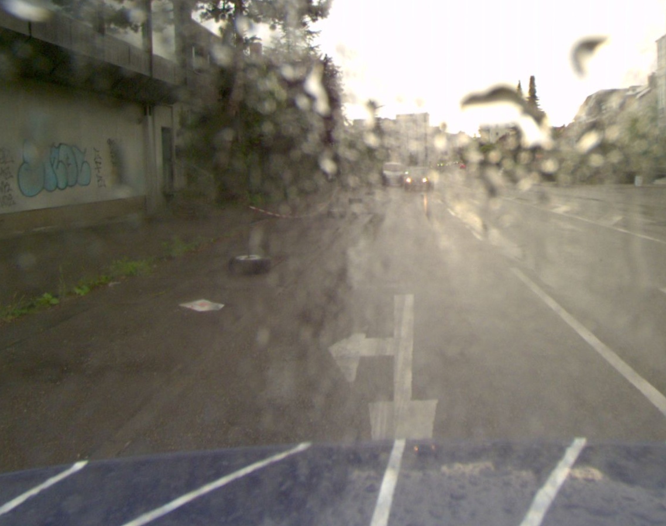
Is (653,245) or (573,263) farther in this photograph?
(653,245)

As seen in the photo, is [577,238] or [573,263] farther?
[577,238]

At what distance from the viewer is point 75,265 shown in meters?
9.37

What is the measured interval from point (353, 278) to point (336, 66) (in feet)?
75.4

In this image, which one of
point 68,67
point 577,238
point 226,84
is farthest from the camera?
point 226,84

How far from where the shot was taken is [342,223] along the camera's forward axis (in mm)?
16016

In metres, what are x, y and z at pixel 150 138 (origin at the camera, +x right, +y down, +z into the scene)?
(-5.73, -4.08, 17.58)

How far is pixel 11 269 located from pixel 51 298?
268 centimetres

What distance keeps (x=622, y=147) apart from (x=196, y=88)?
131 feet

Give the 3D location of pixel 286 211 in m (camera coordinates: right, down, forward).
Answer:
(-1.54, -1.92, 19.59)

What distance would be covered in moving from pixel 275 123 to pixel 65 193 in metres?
9.83

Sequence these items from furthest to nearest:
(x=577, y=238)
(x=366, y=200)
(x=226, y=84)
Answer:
(x=366, y=200)
(x=226, y=84)
(x=577, y=238)

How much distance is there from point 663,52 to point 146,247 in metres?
32.1

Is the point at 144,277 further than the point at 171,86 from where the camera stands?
No

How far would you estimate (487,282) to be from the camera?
24.8 ft

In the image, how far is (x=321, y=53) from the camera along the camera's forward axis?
1376 inches

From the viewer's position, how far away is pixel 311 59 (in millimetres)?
28191

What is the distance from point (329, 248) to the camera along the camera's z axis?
11388 millimetres

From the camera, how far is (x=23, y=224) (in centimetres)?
1259

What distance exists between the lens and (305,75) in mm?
27594

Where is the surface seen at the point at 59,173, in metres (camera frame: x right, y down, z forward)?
(-6.44, -2.24, 13.62)

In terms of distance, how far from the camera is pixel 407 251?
10657 mm

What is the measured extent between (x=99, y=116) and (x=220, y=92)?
9115 millimetres
